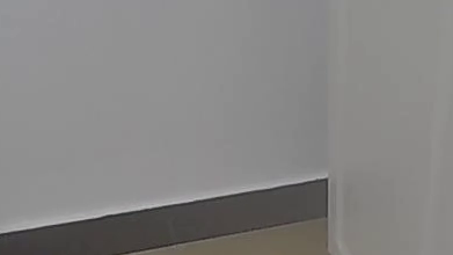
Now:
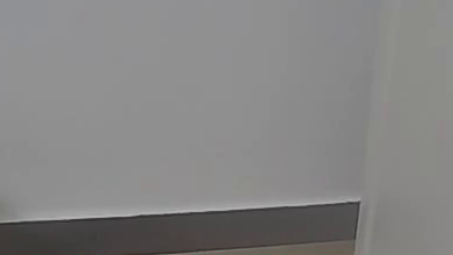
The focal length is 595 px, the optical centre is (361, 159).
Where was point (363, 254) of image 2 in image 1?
[336, 231]
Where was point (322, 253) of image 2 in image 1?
[296, 233]
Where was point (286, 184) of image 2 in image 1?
[252, 168]
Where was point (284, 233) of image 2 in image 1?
[255, 218]
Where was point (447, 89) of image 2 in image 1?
[403, 55]
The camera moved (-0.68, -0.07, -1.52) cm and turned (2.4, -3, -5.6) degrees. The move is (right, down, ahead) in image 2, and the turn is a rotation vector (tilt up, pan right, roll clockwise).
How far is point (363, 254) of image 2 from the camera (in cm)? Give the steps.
Same point in image 1: (336, 231)
Lens distortion: small
With the camera's turn undone = (336, 231) rotated by (-2.4, 3, 5.6) degrees = (359, 255)
Disparity in x = 359 - 363 = -4 px, too small to triangulate
Depth by eye ~ 94.1 cm
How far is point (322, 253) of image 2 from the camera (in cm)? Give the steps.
Same point in image 1: (296, 233)
Lens distortion: small
With the camera's turn undone = (296, 233) rotated by (-2.4, 3, 5.6) degrees = (319, 253)
Disparity in x = 319 - 322 = -3 px, too small to triangulate
Depth by eye ~ 119.4 cm
